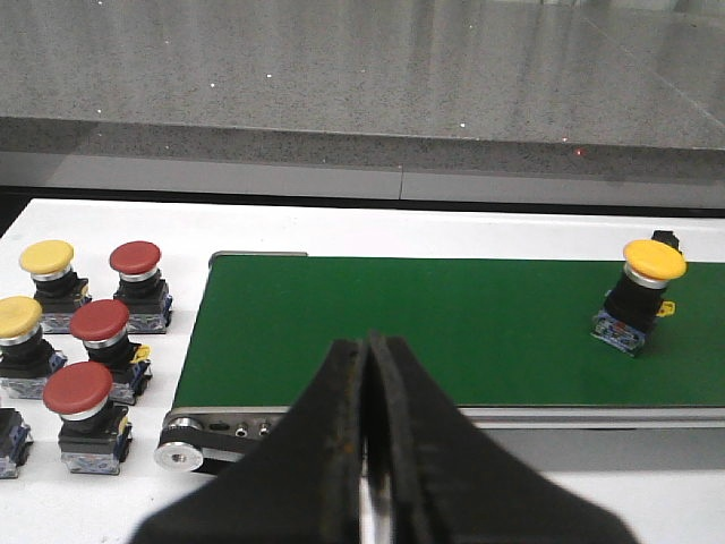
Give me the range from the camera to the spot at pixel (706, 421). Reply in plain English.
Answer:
Somewhere near 0.361 meters.
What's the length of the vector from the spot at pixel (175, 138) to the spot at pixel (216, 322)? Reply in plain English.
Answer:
Around 0.272 meters, point to point.
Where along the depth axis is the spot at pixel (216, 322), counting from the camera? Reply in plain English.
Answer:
The spot at pixel (216, 322) sits about 0.394 meters away.
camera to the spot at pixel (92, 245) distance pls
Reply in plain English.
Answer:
Its depth is about 0.562 meters.
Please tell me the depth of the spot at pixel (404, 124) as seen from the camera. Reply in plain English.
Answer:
It's about 0.613 meters away.
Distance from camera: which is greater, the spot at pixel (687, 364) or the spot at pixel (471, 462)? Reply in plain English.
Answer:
The spot at pixel (687, 364), by depth.
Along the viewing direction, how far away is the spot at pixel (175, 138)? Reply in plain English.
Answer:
Approximately 0.587 meters.
